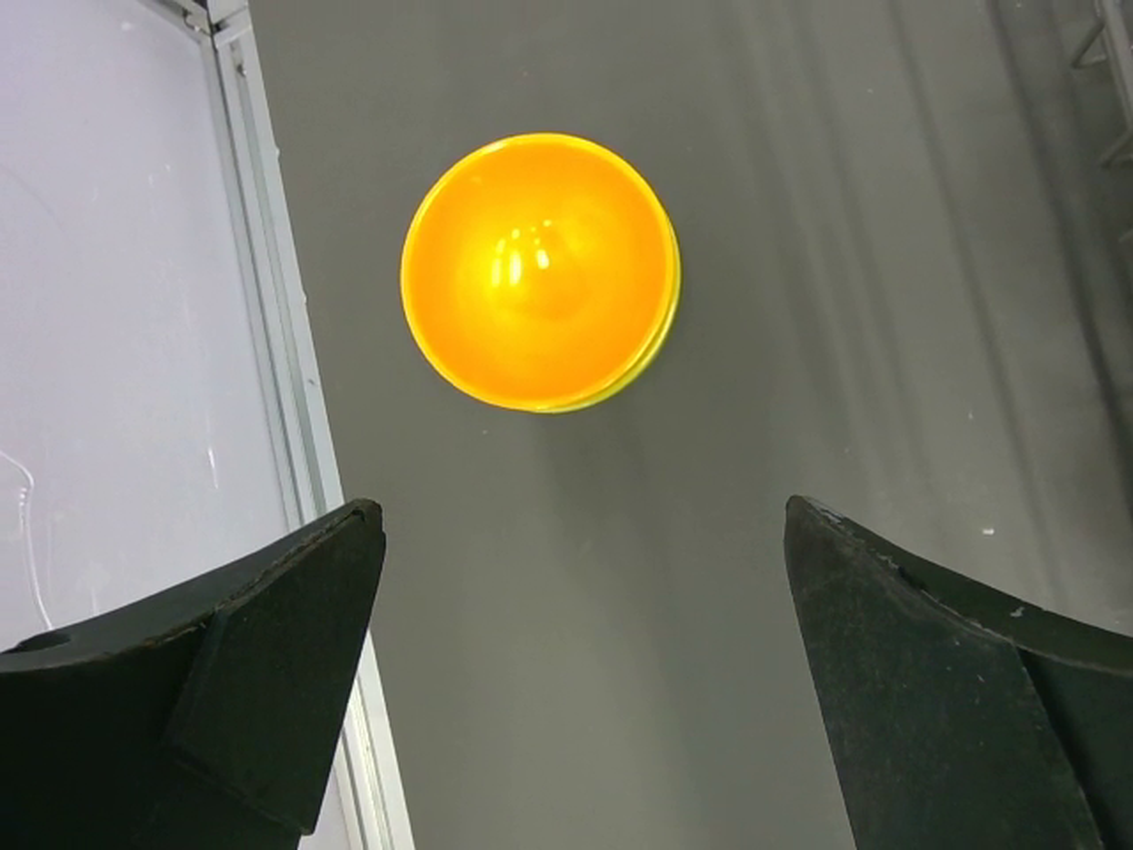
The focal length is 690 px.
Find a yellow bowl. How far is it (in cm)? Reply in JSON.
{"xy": [540, 261], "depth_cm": 30.3}
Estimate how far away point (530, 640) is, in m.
0.36
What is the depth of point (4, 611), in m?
0.30
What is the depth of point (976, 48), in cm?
29.6
